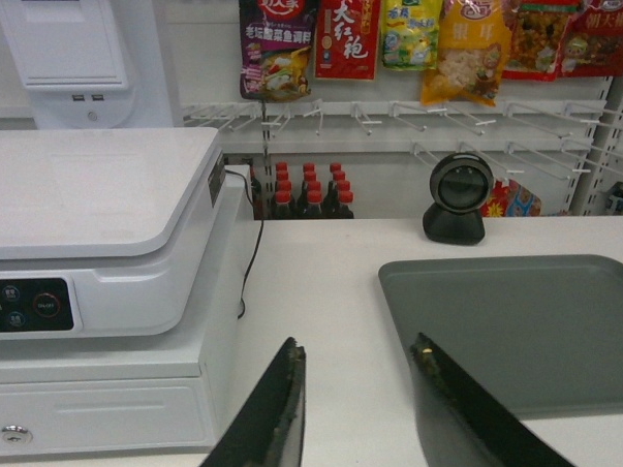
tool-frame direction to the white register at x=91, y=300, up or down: Down.
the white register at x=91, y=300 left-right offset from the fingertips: 15.3 cm to the left.
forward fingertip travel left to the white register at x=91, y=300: 14.0 cm.
